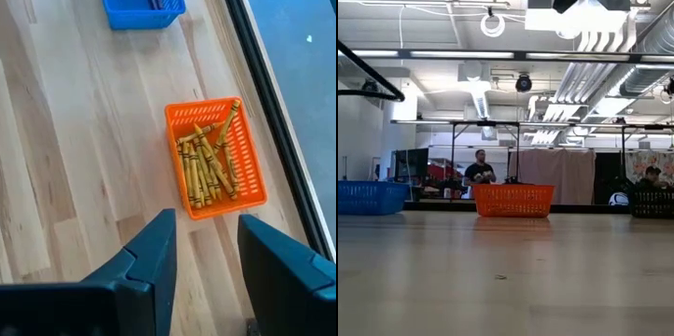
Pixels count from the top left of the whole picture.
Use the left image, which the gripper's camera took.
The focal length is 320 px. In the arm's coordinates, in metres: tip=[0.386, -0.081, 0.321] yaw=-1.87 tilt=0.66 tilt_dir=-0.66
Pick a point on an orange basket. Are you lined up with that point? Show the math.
Orange basket: at (214, 162)
Where the gripper would land if lowered straight down: (127, 244)
Offset right in the picture: about 0.119 m
Offset up in the picture: about 0.117 m
Picture right, in the arm's axes = (cos(yaw), sin(yaw)) = (cos(-1.87), sin(-1.87)) = (-0.295, -0.956)
Picture up, in the arm's axes = (-sin(yaw), cos(yaw)) = (0.956, -0.295)
Move = offset right * picture right + offset up * picture up = 0.119 * (-0.295, -0.956) + 0.117 * (0.956, -0.295) = (0.077, -0.148) m
Target = tip + move = (0.386, -0.081) + (0.077, -0.148) = (0.463, -0.229) m
Distance to move = sqrt(0.077^2 + (-0.148)^2) = 0.167 m
Lined up (within 0.02 m)? 0.167 >= 0.02, so no
